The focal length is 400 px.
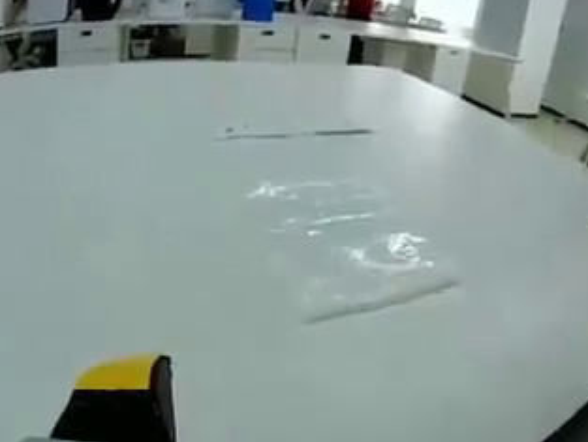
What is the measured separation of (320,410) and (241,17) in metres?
2.83

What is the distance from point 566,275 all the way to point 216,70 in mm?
969

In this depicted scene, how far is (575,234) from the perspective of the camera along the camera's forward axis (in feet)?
1.46

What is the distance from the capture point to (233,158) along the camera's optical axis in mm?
568

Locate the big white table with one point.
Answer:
[0,266]

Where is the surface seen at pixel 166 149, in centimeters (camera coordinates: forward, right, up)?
(57.2, -19.6, 10.0)

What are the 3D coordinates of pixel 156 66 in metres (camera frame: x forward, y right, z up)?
(1.028, -0.410, 0.414)

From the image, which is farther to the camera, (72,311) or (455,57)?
(455,57)

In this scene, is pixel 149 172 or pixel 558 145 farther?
pixel 558 145

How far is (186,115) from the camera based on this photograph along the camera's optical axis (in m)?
0.70

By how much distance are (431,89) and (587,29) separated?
4188 millimetres

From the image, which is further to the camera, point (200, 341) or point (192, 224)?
point (192, 224)

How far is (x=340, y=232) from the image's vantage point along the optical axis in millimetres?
433

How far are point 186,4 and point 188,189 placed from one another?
2671 mm

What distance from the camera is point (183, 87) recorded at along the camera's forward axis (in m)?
0.86

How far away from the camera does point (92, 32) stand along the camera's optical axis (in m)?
2.12

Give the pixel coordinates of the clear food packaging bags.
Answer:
(348, 251)

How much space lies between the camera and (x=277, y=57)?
8.876 ft

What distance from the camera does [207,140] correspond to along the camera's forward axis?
0.62 meters
